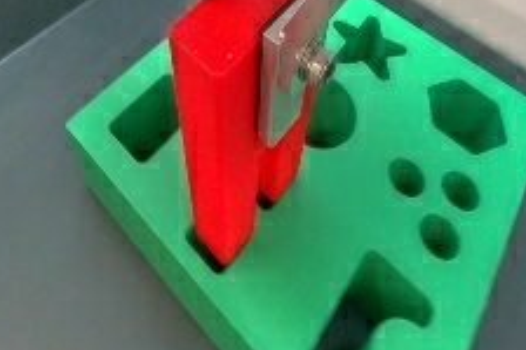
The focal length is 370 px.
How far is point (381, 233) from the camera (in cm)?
19.8
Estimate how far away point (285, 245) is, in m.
0.193
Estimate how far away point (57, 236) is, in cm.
24.5
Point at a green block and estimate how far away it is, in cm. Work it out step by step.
Position in the image: (353, 311)
Edges: (202, 328), (501, 85)
Span in the image = sqrt((501 - 202)**2 + (328 - 85)**2) = 385 px
Physical span ~ 23.8 cm
Depth = focal length * physical span / span in the image = 370 * 23.8 / 385 = 22.9 cm
